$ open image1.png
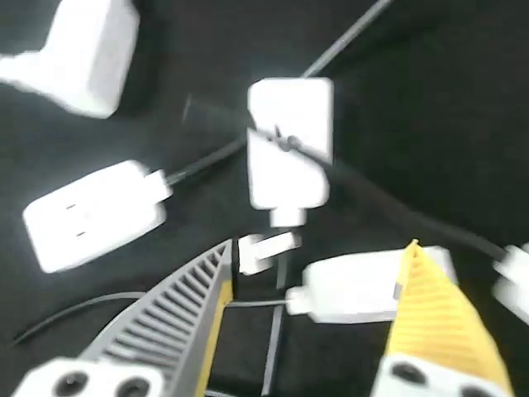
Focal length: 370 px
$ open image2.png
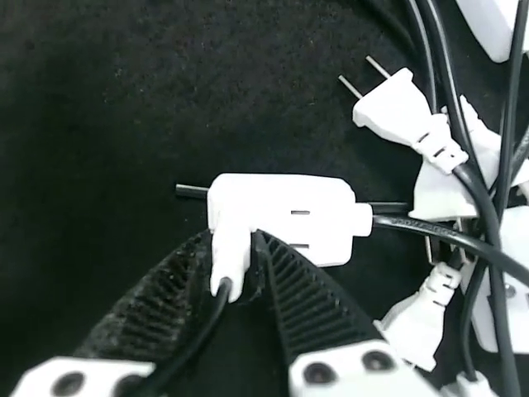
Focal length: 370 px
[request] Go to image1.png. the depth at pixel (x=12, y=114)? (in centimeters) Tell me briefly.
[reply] It's roughly 17.2 centimetres from the lens.
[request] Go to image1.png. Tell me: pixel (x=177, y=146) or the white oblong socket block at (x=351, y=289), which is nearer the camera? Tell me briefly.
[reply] Closer: the white oblong socket block at (x=351, y=289)
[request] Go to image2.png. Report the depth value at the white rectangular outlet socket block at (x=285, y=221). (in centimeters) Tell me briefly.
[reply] Roughly 12.5 centimetres from the viewpoint.
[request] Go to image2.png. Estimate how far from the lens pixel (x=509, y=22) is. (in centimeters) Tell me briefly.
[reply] 12.7 centimetres from the camera.
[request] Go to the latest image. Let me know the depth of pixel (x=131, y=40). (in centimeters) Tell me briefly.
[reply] Estimated at 13.4 centimetres.
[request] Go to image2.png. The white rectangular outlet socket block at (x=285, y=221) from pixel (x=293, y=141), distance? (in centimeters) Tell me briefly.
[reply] Roughly 3.3 centimetres in a straight line.
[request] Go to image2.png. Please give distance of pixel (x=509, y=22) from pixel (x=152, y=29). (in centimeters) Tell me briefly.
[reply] Somewhere around 12.3 centimetres.
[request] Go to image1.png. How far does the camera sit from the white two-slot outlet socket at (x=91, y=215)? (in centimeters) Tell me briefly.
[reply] The camera is 14.6 centimetres from the white two-slot outlet socket at (x=91, y=215).
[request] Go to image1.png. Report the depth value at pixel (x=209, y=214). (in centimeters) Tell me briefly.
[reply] That's 16.2 centimetres.
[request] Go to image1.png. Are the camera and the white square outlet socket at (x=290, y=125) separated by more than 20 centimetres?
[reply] no
